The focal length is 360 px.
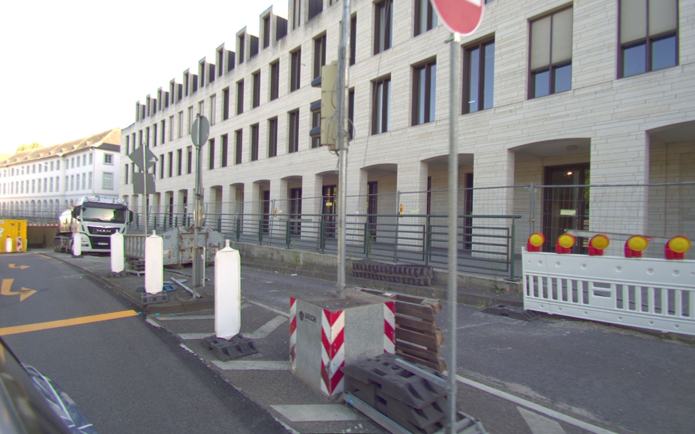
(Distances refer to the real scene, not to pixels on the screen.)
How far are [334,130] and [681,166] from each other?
495 inches

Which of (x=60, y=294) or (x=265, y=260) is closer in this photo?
(x=60, y=294)

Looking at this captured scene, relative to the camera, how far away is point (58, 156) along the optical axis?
64.8m

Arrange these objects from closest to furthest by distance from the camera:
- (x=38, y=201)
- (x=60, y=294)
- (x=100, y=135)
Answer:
(x=60, y=294) → (x=100, y=135) → (x=38, y=201)

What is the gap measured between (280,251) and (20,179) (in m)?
94.0

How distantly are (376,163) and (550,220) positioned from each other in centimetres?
746

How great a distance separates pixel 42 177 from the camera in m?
71.2

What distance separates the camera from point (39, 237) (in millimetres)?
54433

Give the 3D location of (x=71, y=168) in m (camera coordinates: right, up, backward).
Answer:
(-48.12, 8.12, -64.10)

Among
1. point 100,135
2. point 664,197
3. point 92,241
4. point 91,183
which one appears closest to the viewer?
point 664,197

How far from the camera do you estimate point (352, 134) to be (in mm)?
3497

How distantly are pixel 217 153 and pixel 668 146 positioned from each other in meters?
27.9

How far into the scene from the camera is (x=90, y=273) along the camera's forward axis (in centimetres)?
1143

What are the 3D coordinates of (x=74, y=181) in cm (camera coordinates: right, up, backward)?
(-4653, 581, -6280)

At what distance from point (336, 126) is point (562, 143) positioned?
36.5 feet

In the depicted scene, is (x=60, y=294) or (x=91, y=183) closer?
(x=60, y=294)

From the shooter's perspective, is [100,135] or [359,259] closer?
[359,259]

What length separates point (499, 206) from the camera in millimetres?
12204

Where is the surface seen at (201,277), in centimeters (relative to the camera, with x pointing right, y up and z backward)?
(-417, -179, -1069)

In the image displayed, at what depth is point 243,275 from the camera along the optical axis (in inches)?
452

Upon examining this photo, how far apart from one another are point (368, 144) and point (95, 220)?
16461 mm

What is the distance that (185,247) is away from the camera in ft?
43.9

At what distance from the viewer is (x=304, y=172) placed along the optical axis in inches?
826
